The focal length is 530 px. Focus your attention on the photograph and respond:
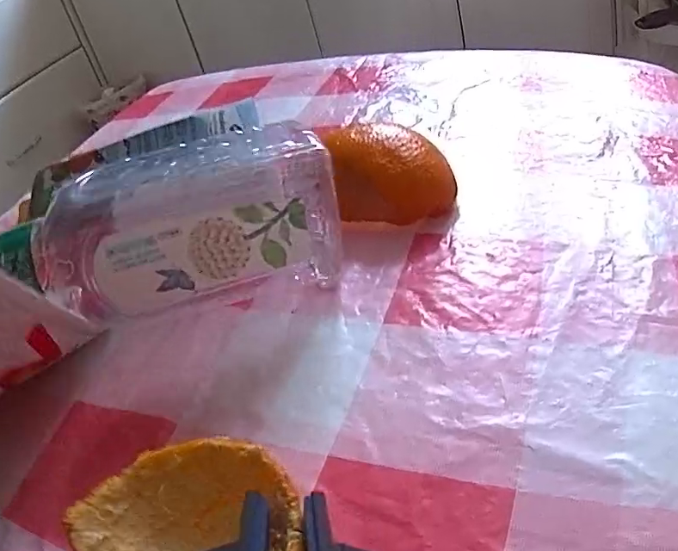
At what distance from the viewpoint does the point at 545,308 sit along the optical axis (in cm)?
17.5

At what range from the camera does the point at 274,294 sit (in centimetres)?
21.0

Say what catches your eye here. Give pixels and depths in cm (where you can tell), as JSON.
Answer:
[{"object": "clear plastic bottle", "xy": [193, 235]}, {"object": "wrapper", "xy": [3, 330], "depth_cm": 15.8}, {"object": "red-checked tablecloth", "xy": [588, 338], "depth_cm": 16.0}]

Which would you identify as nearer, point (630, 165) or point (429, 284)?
point (429, 284)

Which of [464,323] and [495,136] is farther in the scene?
[495,136]

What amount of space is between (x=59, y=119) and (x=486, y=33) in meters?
1.181

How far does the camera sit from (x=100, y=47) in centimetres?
143.0

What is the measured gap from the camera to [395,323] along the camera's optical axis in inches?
7.25

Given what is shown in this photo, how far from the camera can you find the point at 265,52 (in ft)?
4.415

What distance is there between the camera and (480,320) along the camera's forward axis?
0.580 ft

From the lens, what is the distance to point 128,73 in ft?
4.844

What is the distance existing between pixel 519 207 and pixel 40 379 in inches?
8.75

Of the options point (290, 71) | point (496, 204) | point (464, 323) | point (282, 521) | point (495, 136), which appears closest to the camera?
point (282, 521)

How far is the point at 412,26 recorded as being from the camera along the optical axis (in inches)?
46.56

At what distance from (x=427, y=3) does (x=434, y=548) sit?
125.9 centimetres

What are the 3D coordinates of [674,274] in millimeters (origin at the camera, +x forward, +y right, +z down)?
(174, 129, -7)

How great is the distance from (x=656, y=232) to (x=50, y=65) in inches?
63.43

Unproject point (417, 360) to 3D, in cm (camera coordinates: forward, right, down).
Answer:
(16.9, 2.6, 2.7)
